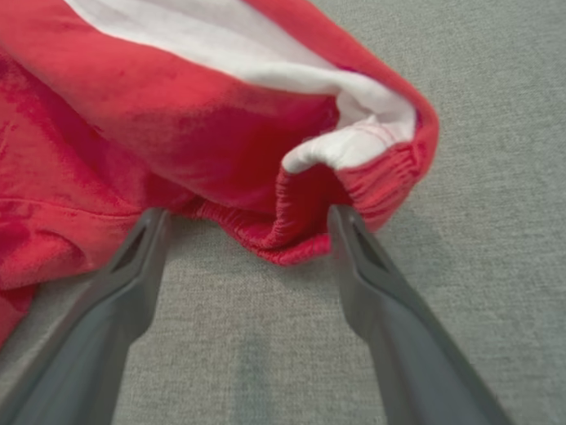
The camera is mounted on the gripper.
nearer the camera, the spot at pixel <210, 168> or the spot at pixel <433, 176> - The spot at pixel <210, 168>.
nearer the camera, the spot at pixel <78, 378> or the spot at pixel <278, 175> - The spot at pixel <78, 378>.
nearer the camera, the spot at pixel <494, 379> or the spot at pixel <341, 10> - The spot at pixel <494, 379>.
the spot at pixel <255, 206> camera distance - 5 inches.
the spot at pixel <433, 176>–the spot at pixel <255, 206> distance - 3 inches.
